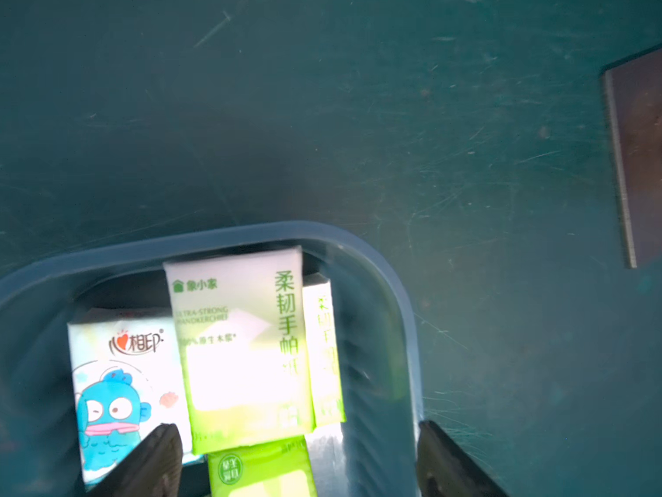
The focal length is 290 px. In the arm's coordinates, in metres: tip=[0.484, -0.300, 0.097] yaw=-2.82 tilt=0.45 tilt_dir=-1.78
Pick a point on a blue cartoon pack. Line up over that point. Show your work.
Blue cartoon pack: pixel (117, 384)
Going straight down, the gripper lands at: (285, 386)
Error right in the image ≈ -0.071 m
Error up in the image ≈ -0.006 m
Image right, in the arm's axes = (cos(yaw), sin(yaw)) = (cos(-2.82), sin(-2.82)) = (-0.949, -0.316)
Image up, in the arm's axes = (-sin(yaw), cos(yaw)) = (0.316, -0.949)
Move = error right × image right + error up × image up = -0.071 × (-0.949, -0.316) + (-0.006) × (0.316, -0.949) = (0.065, 0.028) m
Goal = tip + move = (0.484, -0.300) + (0.065, 0.028) = (0.549, -0.272) m
Distance to move = √(0.065² + 0.028²) = 0.071 m
Lined up already (within 0.02 m)? 0.071 ≥ 0.02, so no
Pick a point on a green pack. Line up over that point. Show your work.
Green pack: pixel (240, 348)
Going straight down, the gripper lands at: (285, 386)
Error right in the image ≈ -0.018 m
Error up in the image ≈ 0.016 m
Image right, in the arm's axes = (cos(yaw), sin(yaw)) = (cos(-2.82), sin(-2.82)) = (-0.949, -0.316)
Image up, in the arm's axes = (-sin(yaw), cos(yaw)) = (0.316, -0.949)
Move = error right × image right + error up × image up = -0.018 × (-0.949, -0.316) + 0.016 × (0.316, -0.949) = (0.022, -0.009) m
Goal = tip + move = (0.484, -0.300) + (0.022, -0.009) = (0.506, -0.309) m
Distance to move = √(0.022² + (-0.009)²) = 0.024 m
Lined up already (within 0.02 m)? 0.024 ≥ 0.02, so no
